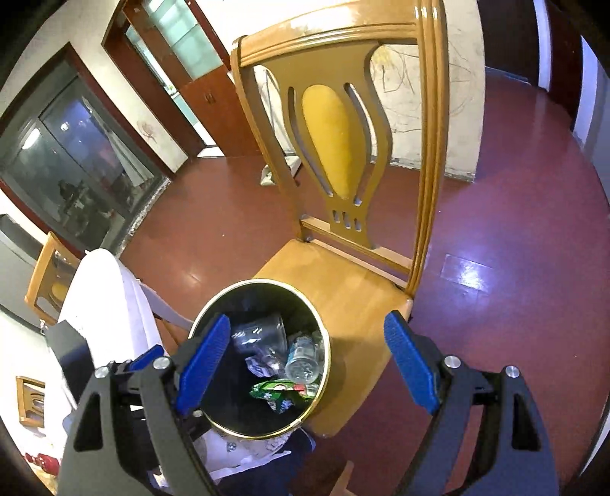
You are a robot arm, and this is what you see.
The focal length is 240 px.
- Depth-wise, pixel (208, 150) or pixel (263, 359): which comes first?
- pixel (263, 359)
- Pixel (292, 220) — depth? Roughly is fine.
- 0.68 meters
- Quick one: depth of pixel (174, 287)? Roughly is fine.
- 1.43 meters
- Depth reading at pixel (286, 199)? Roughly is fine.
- 0.61 meters
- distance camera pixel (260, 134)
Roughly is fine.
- 0.46 meters
